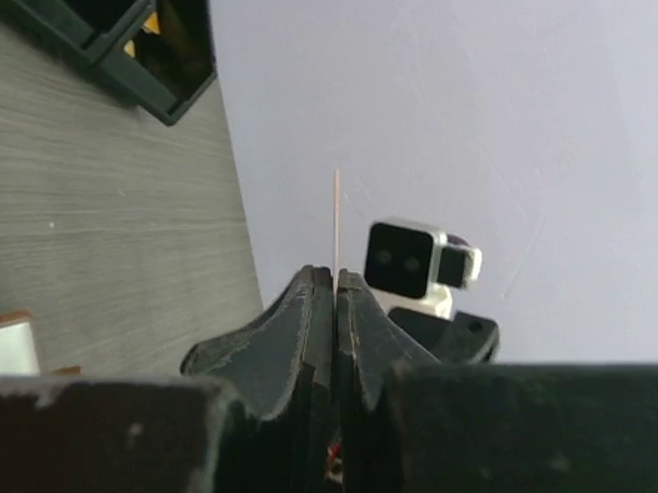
(1) Let me know the depth of the spot at pixel <632, 24>.
Solution: 688 mm
(2) In terms of distance from the camera, does the spot at pixel <163, 322> exceed the spot at pixel <469, 65>? (yes/no)
Solution: No
(3) Please tell me the depth of the spot at pixel <617, 197> as seen from the camera.
Solution: 700 mm
(4) What's the camera depth reading for the spot at pixel <427, 98>?
Solution: 749 mm
(5) The spot at pixel <617, 197> from the spot at pixel <427, 98>, distance?
Solution: 267 mm
(6) does the spot at pixel <426, 259> sit further than 440 mm away from the lens
(yes/no)
Solution: No
(7) How long would a straight line from the spot at pixel <500, 212> to the spot at pixel <163, 322> be?
Solution: 434 mm
(8) How far is the spot at pixel <426, 259> located from the spot at pixel <469, 65>?
Solution: 486 mm
